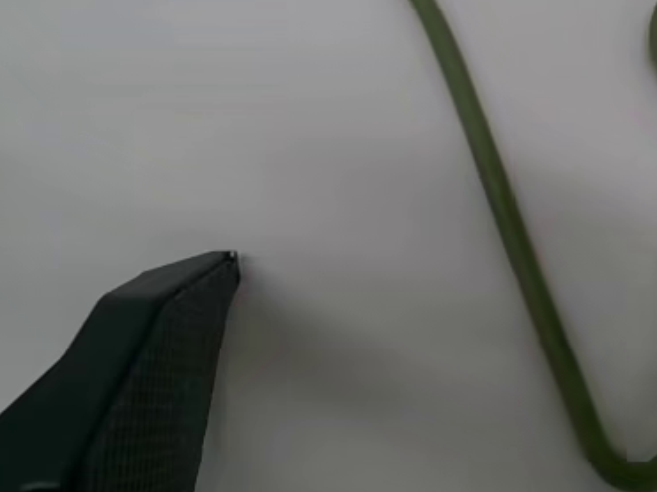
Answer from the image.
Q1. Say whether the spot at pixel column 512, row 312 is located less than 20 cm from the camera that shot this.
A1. Yes.

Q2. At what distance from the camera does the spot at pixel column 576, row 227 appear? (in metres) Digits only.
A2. 0.102

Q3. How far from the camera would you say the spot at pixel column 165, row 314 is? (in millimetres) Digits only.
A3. 78

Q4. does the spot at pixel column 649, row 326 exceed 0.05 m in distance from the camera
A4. Yes.

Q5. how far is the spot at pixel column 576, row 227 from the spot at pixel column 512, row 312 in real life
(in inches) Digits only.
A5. 0.6

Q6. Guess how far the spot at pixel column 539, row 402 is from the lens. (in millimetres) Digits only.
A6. 99

